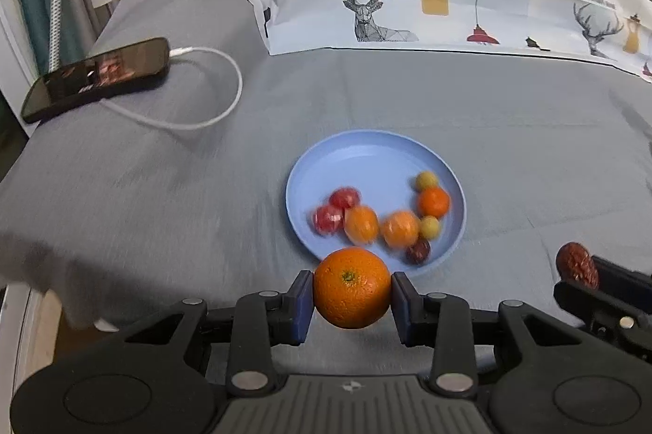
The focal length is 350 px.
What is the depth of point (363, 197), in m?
0.40
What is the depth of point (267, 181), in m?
0.39
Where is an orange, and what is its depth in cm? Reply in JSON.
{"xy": [353, 280], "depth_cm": 13.6}
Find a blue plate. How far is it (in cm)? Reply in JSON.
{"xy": [376, 162], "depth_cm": 42.9}
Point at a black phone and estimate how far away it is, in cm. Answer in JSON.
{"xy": [136, 67], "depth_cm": 25.9}
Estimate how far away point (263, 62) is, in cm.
53.8
